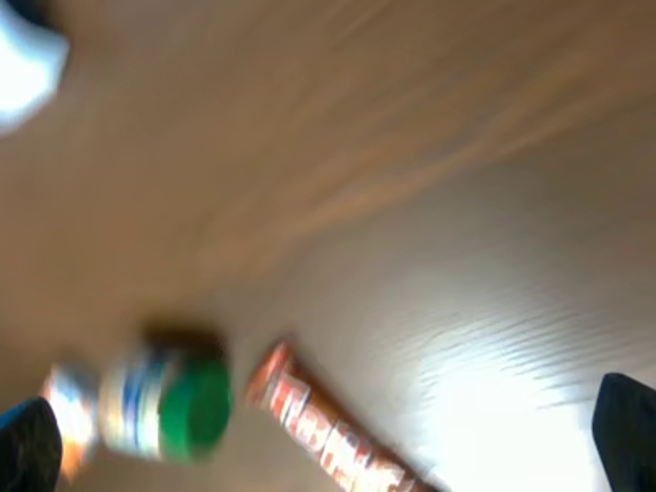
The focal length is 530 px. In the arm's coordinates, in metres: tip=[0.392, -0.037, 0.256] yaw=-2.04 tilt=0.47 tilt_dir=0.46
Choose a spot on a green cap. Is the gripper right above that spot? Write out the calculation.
Green cap: pixel (196, 406)
Going straight down, the gripper lands at: (472, 232)
Offset right in the image ≈ -0.190 m
Offset up in the image ≈ -0.139 m
Image right, in the arm's axes = (cos(yaw), sin(yaw)) = (cos(-2.04), sin(-2.04)) = (-0.452, -0.892)
Image up, in the arm's axes = (-sin(yaw), cos(yaw)) = (0.892, -0.452)
Move = offset right * image right + offset up * image up = -0.190 * (-0.452, -0.892) + (-0.139) * (0.892, -0.452) = (-0.038, 0.232) m
Goal = tip + move = (0.392, -0.037) + (-0.038, 0.232) = (0.354, 0.195) m
Length of the move = sqrt((-0.038)^2 + 0.232^2) = 0.235 m
Lined up (within 0.02 m)? 0.235 >= 0.02, so no
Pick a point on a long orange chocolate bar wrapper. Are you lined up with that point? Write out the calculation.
Long orange chocolate bar wrapper: pixel (373, 474)
Going straight down, the gripper lands at: (472, 232)
Offset right in the image ≈ -0.059 m
Offset up in the image ≈ -0.179 m
Image right, in the arm's axes = (cos(yaw), sin(yaw)) = (cos(-2.04), sin(-2.04)) = (-0.452, -0.892)
Image up, in the arm's axes = (-sin(yaw), cos(yaw)) = (0.892, -0.452)
Move = offset right * image right + offset up * image up = -0.059 * (-0.452, -0.892) + (-0.179) * (0.892, -0.452) = (-0.133, 0.134) m
Goal = tip + move = (0.392, -0.037) + (-0.133, 0.134) = (0.259, 0.097) m
Length of the move = sqrt((-0.133)^2 + 0.134^2) = 0.189 m
Lined up (within 0.02 m)? 0.189 >= 0.02, so no
